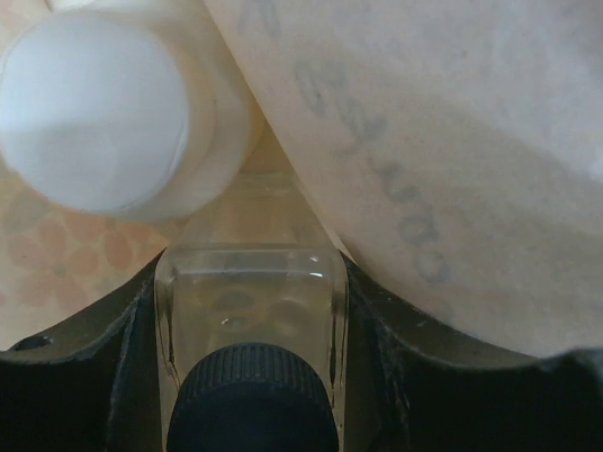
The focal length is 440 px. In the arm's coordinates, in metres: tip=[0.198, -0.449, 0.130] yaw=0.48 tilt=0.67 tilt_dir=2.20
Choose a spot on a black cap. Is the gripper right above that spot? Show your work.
Black cap: pixel (252, 410)
Going straight down, the gripper lands at: (254, 260)
Gap right in the picture ≈ 0.007 m
Gap up in the picture ≈ -0.010 m
Picture right, in the arm's axes = (cos(yaw), sin(yaw)) = (cos(0.48), sin(0.48)) = (0.887, 0.462)
Picture up, in the arm's axes = (-sin(yaw), cos(yaw)) = (-0.462, 0.887)
Move = gap right · picture right + gap up · picture up = 0.007 · (0.887, 0.462) + (-0.010) · (-0.462, 0.887) = (0.011, -0.006) m
New position = tip + move = (0.198, -0.449) + (0.011, -0.006) = (0.209, -0.455) m
Distance to move = √(0.011² + (-0.006)²) = 0.013 m
Lined up (within 0.02 m)? 0.013 < 0.02, so yes
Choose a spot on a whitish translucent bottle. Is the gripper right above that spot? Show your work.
Whitish translucent bottle: pixel (252, 277)
Going straight down, the gripper lands at: (254, 260)
Gap right in the picture ≈ 0.005 m
Gap up in the picture ≈ 0.009 m, after correcting for the viewing angle (in raw pixels, the point is below the landing spot)
Picture right, in the arm's axes = (cos(yaw), sin(yaw)) = (cos(0.48), sin(0.48)) = (0.887, 0.462)
Picture up, in the arm's axes = (-sin(yaw), cos(yaw)) = (-0.462, 0.887)
Move = gap right · picture right + gap up · picture up = 0.005 · (0.887, 0.462) + 0.009 · (-0.462, 0.887) = (0.000, 0.010) m
New position = tip + move = (0.198, -0.449) + (0.000, 0.010) = (0.198, -0.439) m
Distance to move = √(0.000² + 0.010²) = 0.010 m
Lined up (within 0.02 m)? 0.010 < 0.02, so yes
